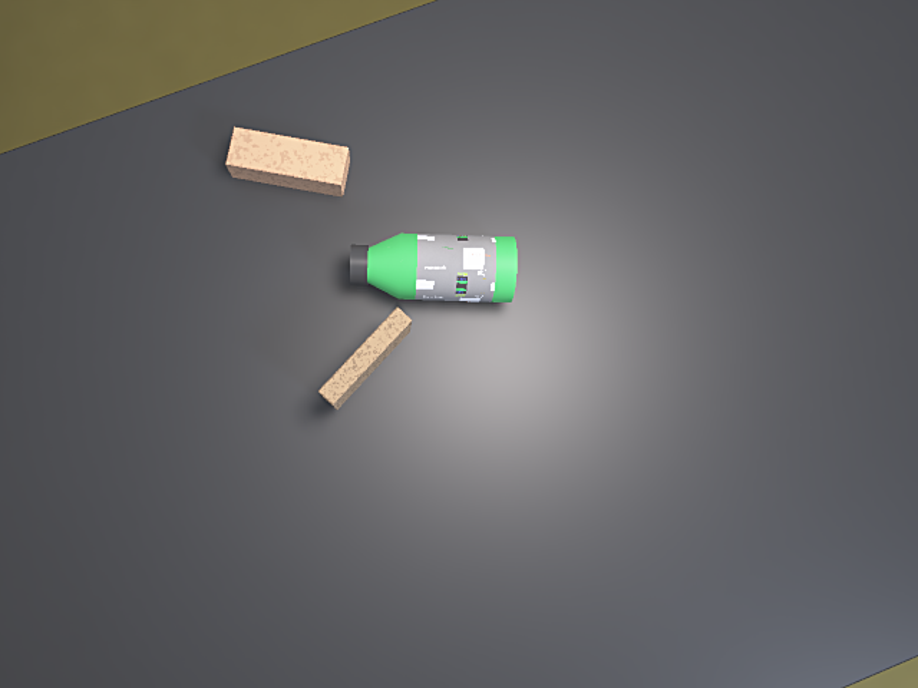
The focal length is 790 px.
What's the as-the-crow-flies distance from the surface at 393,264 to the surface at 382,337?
6 centimetres
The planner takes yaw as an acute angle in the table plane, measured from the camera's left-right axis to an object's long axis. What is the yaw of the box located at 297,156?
10 deg
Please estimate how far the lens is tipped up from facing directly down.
10 deg
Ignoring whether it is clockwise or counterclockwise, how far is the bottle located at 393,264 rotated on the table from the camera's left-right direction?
1 deg
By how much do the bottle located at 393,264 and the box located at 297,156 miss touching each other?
5 centimetres
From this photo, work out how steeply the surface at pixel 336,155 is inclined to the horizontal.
0 deg
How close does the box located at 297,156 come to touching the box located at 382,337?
11 centimetres
